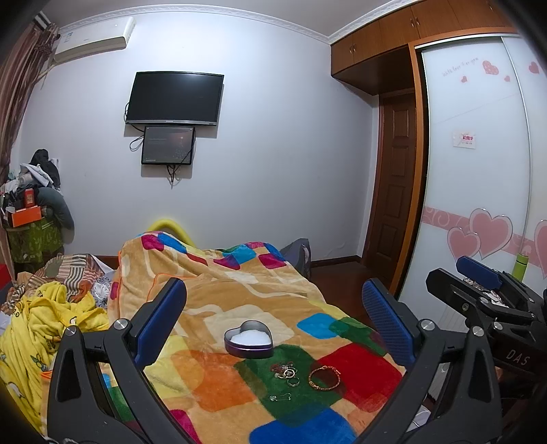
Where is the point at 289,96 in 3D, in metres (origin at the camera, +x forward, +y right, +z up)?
(1.639, 0.134, 1.105)

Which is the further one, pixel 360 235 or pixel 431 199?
pixel 360 235

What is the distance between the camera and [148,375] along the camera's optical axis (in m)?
0.229

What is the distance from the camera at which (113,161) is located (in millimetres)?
1222

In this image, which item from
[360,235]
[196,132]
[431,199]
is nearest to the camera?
[431,199]

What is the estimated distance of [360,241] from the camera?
7.723 feet

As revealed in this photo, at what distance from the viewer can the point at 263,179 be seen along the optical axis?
1.737 metres

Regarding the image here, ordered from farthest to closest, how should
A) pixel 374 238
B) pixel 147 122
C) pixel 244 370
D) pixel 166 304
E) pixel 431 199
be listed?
pixel 374 238, pixel 147 122, pixel 431 199, pixel 244 370, pixel 166 304

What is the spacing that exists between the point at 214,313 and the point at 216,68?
1744 millimetres

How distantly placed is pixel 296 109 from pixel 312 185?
2.385ft

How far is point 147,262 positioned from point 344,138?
2.019 metres

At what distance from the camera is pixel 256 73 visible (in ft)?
4.845

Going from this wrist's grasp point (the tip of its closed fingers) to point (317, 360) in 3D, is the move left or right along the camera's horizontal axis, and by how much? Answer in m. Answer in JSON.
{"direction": "right", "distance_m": 0.087}

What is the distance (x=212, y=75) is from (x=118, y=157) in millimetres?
956

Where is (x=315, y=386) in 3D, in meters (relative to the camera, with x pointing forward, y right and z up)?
(0.272, 0.071, -0.284)

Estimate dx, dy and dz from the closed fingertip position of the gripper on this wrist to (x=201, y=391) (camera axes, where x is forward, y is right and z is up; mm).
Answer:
(96, -110, -227)

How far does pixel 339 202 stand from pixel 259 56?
164.3 centimetres

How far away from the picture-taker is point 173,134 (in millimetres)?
1309

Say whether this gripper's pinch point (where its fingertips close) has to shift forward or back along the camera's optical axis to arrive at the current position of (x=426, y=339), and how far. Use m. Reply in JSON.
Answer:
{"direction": "back", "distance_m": 0.073}

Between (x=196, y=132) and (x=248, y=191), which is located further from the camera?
(x=248, y=191)

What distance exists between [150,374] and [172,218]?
1446 millimetres

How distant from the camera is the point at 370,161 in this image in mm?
2164

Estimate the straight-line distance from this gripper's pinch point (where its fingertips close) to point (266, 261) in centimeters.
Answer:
86.4

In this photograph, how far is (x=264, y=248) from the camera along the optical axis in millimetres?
1049

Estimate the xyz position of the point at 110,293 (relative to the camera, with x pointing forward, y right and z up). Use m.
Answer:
(0.551, -0.588, -0.264)

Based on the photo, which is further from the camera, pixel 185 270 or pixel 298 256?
pixel 298 256

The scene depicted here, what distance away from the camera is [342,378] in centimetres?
28.8
